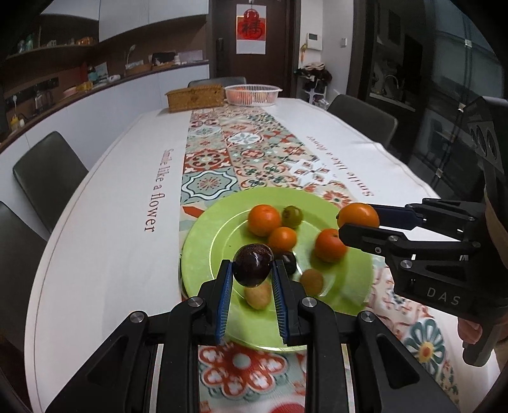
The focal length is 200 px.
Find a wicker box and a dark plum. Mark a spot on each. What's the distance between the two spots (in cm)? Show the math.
Wicker box: at (203, 96), depth ~ 71.8 cm
Dark plum: at (253, 260), depth ~ 11.2 cm
Gap across the image ~ 58.3 cm
Depth gap = 71.8 - 11.2 = 60.6 cm
Straight-line distance = sqrt(gap across the image**2 + depth gap**2) = sqrt(58.3**2 + 60.6**2) = 84.1 cm
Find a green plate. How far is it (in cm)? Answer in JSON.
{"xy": [214, 238], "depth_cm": 22.7}
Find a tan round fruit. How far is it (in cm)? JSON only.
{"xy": [311, 278], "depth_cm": 17.5}
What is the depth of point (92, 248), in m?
0.22
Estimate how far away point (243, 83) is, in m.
0.97
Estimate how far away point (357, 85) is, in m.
1.33
